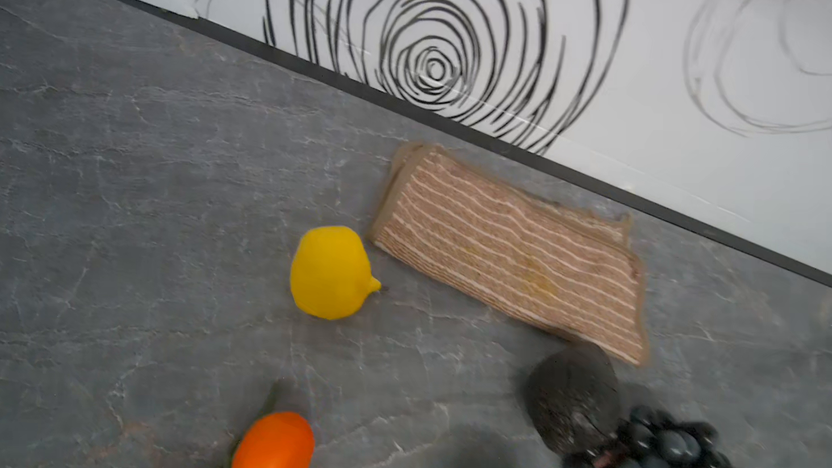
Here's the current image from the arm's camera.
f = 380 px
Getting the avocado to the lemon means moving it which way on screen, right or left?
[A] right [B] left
[B] left
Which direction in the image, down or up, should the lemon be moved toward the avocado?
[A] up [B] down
[B] down
